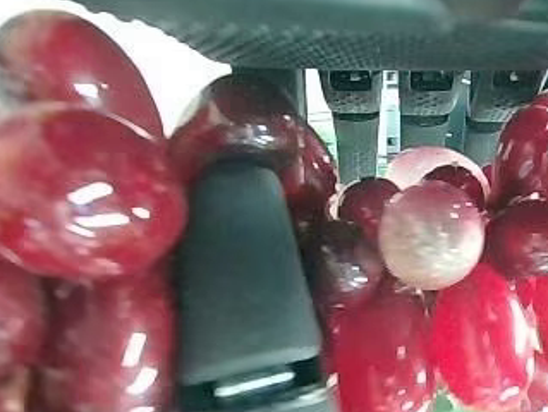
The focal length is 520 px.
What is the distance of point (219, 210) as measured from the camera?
3.06 inches

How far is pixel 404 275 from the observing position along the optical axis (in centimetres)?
7.7

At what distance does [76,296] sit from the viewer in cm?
7.2

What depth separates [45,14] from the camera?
7.6cm

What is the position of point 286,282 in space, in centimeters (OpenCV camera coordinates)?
(0.2, 1.1, 7.3)

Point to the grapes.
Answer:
(81, 191)

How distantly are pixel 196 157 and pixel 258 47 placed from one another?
0.062 feet

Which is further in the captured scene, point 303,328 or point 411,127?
point 411,127

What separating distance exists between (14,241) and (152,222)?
0.56 inches

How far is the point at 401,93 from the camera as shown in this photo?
5.63 inches

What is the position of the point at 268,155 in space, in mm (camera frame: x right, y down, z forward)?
(0, -8, 84)

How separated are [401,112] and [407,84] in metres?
0.01

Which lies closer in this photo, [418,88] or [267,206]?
[267,206]

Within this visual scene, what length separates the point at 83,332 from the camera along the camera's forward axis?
0.234ft

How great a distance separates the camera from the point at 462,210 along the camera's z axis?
0.253 ft

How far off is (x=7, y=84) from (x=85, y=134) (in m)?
0.02

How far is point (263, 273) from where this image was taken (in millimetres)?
74

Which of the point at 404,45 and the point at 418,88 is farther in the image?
the point at 418,88
